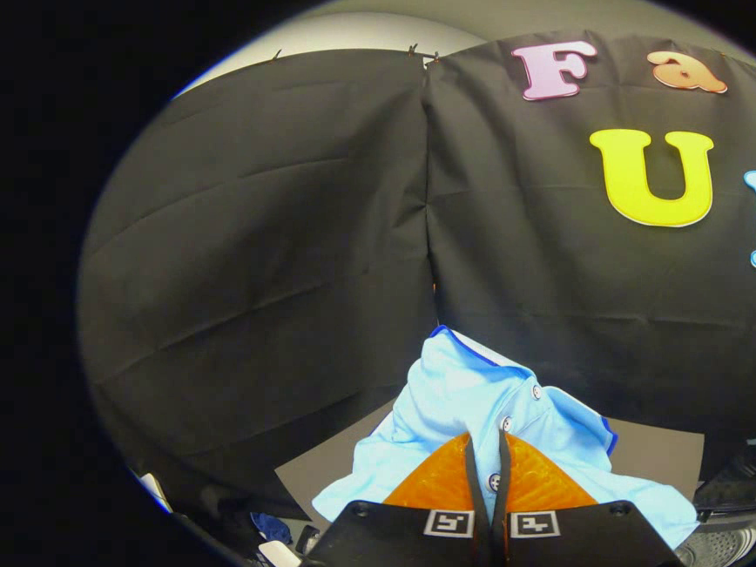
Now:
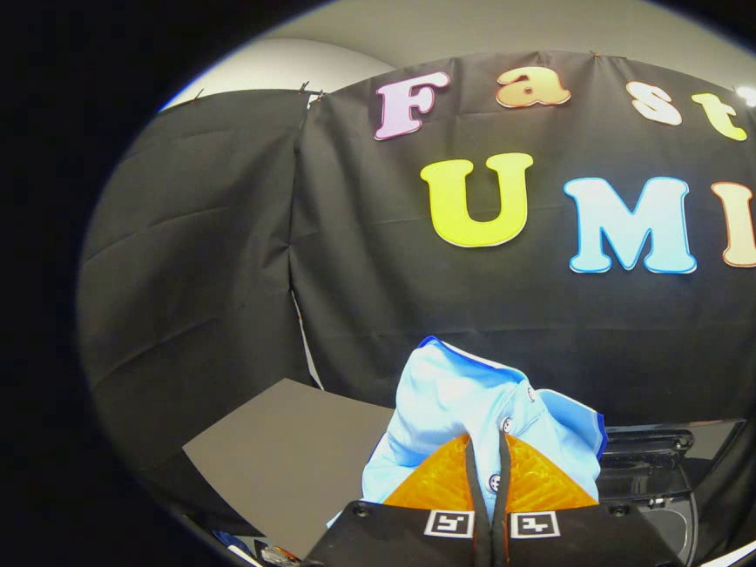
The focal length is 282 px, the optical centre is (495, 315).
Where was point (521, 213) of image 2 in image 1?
[706, 196]
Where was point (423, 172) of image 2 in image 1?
[593, 138]
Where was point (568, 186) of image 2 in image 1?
[748, 177]
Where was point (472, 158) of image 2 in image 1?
[647, 131]
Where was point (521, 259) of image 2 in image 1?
[700, 247]
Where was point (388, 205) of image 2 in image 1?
[556, 169]
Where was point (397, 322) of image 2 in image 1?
[557, 301]
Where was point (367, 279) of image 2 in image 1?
[527, 250]
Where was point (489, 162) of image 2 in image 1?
[669, 137]
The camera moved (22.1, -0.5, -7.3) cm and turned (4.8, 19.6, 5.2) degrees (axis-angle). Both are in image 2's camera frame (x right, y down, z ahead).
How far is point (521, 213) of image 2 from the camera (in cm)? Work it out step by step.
Match in image 1: (706, 196)
Lens distortion: too large to triangulate
Depth by eye ≈ 72.4 cm
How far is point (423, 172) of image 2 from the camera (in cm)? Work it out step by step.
Match in image 1: (593, 138)
Lens distortion: too large to triangulate
Depth by eye ≈ 71.2 cm
